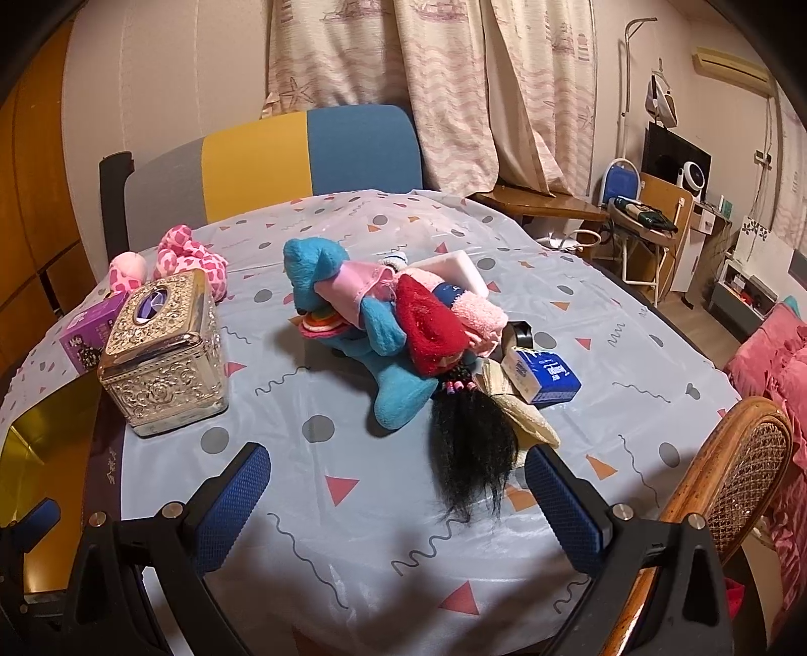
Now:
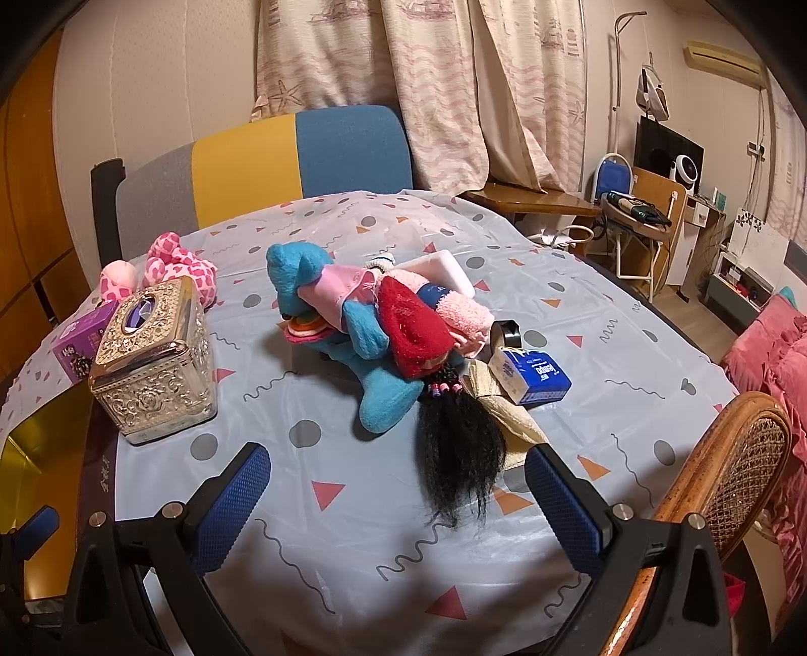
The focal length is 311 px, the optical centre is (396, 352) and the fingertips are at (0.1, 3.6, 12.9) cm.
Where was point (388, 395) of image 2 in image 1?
[403, 392]
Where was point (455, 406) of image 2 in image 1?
[469, 404]
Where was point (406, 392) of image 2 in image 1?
[421, 389]
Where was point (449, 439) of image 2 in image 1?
[464, 436]
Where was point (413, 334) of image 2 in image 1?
[430, 332]
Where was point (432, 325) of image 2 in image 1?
[448, 324]
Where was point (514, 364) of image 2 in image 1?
[527, 364]
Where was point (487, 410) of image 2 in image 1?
[501, 408]
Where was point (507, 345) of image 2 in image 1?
[519, 346]
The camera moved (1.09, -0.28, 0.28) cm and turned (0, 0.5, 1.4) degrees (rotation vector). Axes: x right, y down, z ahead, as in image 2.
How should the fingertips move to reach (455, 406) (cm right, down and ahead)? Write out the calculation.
Match in image 1: (469, 404)
Lens distortion: too large to triangulate
Estimated depth ≈ 23.7 cm
Right of the camera = (x − centre x) × depth ÷ focal length = (455 − 396) × 23.7 ÷ 311 = 4.5 cm
Down from the camera = (y − centre y) × depth ÷ focal length = (406 − 352) × 23.7 ÷ 311 = 4.1 cm
Offset = (right, down, depth) − fingertips = (4.5, 4.1, 23.7) − (0.1, 3.6, 12.9) = (4.4, 0.5, 10.8) cm
Between the fingers? no
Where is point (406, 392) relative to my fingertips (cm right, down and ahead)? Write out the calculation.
Match in image 1: (421, 389)
Lens distortion: small
With the camera's turn undone = (421, 389) rotated by (0, -0.5, -1.4) degrees = (419, 388)
Disparity in x = 419 − 406 = 13 px
Pixels from centre = 419 − 396 = 23 px
Depth = (focal length × move right − pixels from centre × move ahead) ÷ disparity = (311 × 1.09 − 23 × 0.28) ÷ 13 = (338.99 − 6.44) ÷ 13 = 332.55 ÷ 13 = 25.6 cm
Right of the camera = (x − centre x) × depth ÷ focal length = (406 − 396) × 25.6 ÷ 311 = 0.8 cm
Down from the camera = (y − centre y) × depth ÷ focal length = (392 − 352) × 25.6 ÷ 311 = 3.3 cm
Offset = (right, down, depth) − fingertips = (0.8, 3.3, 25.6) − (0.1, 3.6, 12.9) = (0.7, -0.3, 12.7) cm
Between the fingers? no
